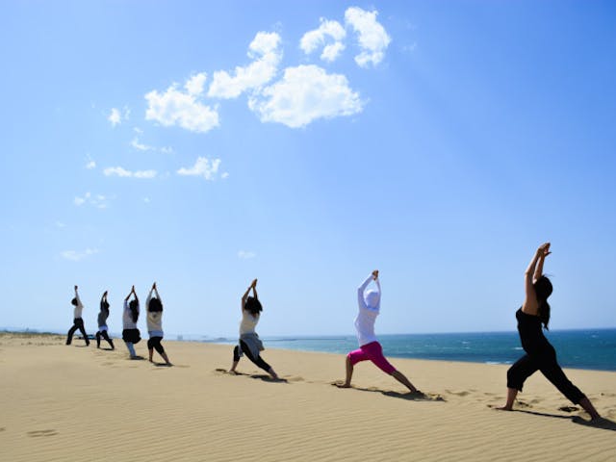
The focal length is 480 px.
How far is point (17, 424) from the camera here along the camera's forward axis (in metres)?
5.93

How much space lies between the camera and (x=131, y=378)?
9.80 m

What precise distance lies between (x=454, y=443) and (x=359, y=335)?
3760mm

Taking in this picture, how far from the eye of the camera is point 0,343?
22598mm

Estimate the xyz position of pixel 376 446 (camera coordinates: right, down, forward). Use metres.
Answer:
(0.71, 2.21, 4.87)

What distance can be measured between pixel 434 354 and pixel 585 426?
37.9 m

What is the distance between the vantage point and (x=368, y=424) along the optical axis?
5.74m

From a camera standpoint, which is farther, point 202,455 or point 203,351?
point 203,351

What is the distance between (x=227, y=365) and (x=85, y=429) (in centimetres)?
931

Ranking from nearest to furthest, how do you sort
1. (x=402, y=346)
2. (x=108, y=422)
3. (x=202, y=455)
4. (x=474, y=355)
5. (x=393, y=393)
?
1. (x=202, y=455)
2. (x=108, y=422)
3. (x=393, y=393)
4. (x=474, y=355)
5. (x=402, y=346)

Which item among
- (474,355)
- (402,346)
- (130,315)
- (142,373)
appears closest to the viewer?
(142,373)

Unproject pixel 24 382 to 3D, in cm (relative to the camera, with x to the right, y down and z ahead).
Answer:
(-536, 288, 907)

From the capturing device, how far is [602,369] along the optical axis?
2448 centimetres

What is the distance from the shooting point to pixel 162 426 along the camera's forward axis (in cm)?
577

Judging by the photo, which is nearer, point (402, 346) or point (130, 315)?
point (130, 315)

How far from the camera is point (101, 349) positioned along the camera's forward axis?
1791 cm

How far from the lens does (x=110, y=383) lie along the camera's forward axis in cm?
907

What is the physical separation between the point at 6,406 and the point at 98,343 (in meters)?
13.1

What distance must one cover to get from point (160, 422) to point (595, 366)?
28.4 metres

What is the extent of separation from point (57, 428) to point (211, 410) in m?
1.89

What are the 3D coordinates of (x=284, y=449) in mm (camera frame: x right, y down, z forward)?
(-238, 2223, 4825)

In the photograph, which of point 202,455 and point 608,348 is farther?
point 608,348

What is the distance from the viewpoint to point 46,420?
241 inches
